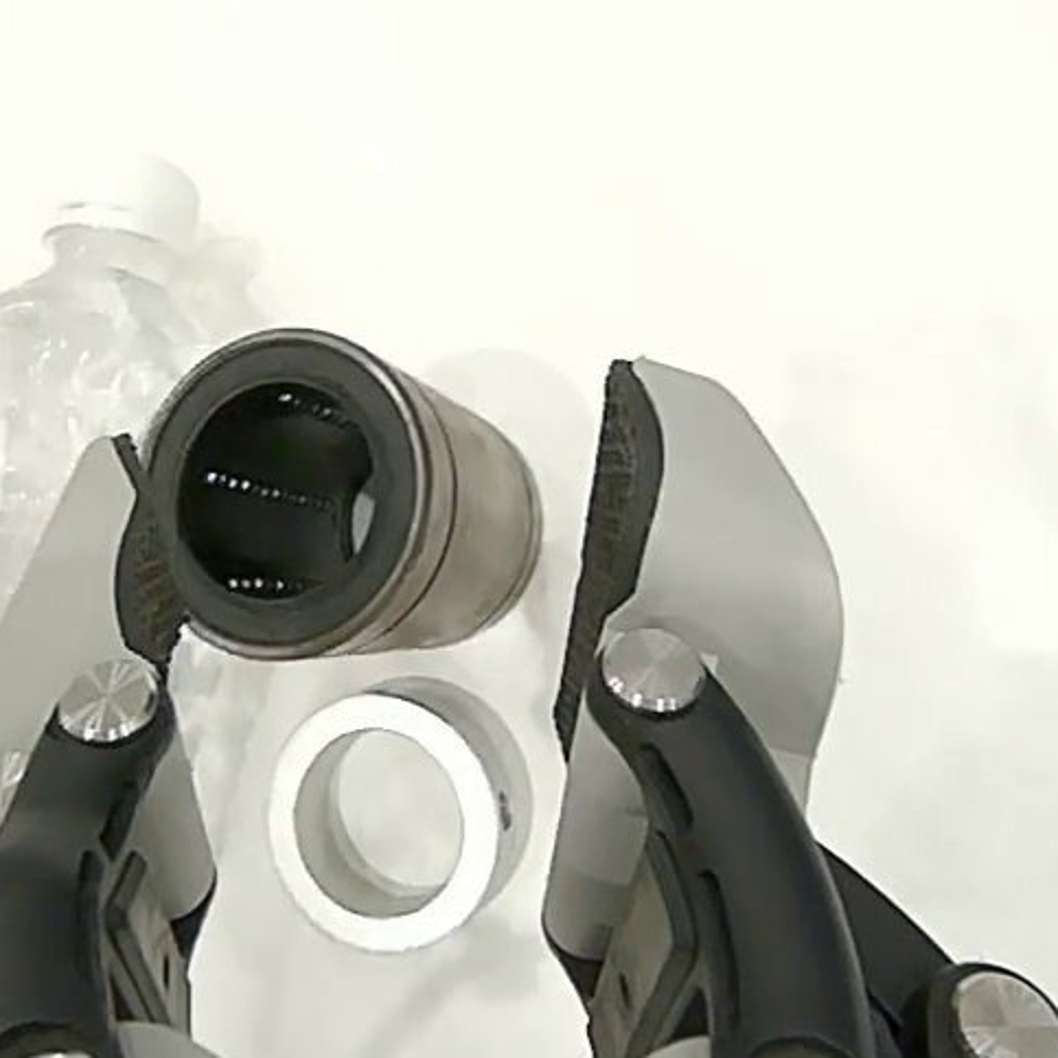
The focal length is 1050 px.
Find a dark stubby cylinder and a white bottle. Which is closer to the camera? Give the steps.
Dark stubby cylinder: pixel (323, 504), depth ≈ 18.5 cm
White bottle: pixel (71, 360), depth ≈ 21.6 cm
Depths: 18.5 < 21.6
Closer to the camera: dark stubby cylinder
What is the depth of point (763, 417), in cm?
21.0
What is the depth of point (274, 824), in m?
0.21
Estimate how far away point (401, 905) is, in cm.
21.1
